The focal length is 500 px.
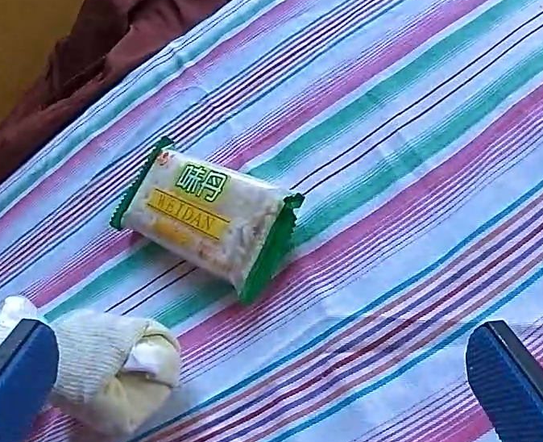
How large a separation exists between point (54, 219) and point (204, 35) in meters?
0.173

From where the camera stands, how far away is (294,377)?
7.92 inches

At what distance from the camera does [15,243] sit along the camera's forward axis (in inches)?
13.16

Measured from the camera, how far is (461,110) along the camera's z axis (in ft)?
0.742

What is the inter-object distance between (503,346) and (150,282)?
0.200 m

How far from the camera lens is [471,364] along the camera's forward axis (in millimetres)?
114

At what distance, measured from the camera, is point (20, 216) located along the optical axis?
1.136 ft

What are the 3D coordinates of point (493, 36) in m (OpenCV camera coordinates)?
(0.121, -0.097, 0.235)

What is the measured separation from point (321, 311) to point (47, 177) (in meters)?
0.250

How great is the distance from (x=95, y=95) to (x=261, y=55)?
0.160m

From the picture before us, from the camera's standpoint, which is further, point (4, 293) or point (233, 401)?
point (4, 293)

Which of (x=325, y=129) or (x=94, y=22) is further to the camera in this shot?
(x=94, y=22)

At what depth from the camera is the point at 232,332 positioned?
225mm

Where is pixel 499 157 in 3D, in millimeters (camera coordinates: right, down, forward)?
(102, -27, 204)

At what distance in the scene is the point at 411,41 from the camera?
0.851 feet

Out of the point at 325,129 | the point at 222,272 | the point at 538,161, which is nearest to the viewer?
the point at 538,161

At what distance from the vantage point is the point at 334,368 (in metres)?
0.196

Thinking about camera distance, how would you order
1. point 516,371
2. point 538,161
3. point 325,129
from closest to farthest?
point 516,371 < point 538,161 < point 325,129

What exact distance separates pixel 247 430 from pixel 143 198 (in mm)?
138

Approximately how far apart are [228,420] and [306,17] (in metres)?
0.248

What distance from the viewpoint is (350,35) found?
0.921 ft

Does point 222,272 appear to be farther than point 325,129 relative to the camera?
No

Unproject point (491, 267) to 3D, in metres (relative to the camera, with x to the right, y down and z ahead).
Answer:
(0.088, 0.020, 0.186)
